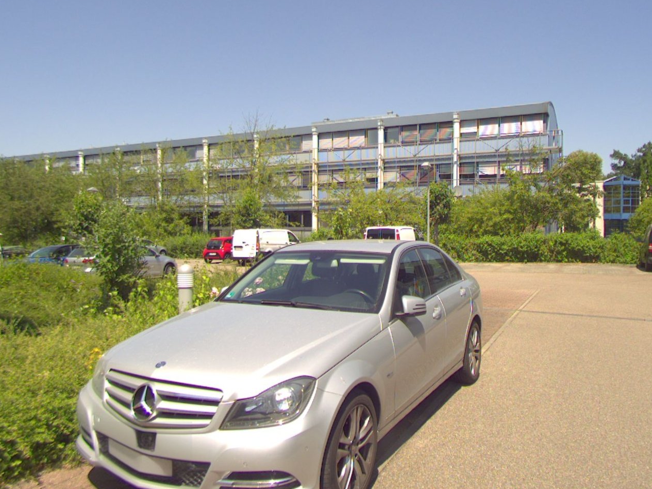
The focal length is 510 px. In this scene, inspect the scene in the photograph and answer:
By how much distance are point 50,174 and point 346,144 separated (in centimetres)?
2701

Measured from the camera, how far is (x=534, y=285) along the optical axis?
15.5 metres

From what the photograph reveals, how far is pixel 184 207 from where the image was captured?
46.9m

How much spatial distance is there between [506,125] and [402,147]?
30.7 ft

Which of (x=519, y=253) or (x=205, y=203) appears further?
(x=205, y=203)

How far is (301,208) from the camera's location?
146 ft

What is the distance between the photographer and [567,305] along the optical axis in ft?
34.9

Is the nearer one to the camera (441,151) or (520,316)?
(520,316)

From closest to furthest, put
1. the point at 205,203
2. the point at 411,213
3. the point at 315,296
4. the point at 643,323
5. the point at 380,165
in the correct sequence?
1. the point at 315,296
2. the point at 643,323
3. the point at 411,213
4. the point at 380,165
5. the point at 205,203

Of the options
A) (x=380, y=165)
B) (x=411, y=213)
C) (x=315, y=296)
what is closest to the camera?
(x=315, y=296)

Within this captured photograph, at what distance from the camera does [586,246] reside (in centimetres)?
2399

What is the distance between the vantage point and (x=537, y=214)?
85.4 ft

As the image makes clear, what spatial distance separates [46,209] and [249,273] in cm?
4550

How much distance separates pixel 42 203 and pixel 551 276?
4084cm

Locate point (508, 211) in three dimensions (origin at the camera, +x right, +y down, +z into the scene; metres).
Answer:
(9.49, -1.68, 26.66)

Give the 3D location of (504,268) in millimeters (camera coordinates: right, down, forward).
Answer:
(7361, 933, 21258)

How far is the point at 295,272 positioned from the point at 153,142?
50.9m

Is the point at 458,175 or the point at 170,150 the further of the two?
the point at 170,150

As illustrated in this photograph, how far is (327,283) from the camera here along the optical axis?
5.02 meters

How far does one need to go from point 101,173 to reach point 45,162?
545 inches

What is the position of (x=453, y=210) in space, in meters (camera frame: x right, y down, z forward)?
(5.92, -1.54, 23.85)

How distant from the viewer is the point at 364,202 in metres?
31.0

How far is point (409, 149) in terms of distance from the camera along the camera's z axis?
39.4m
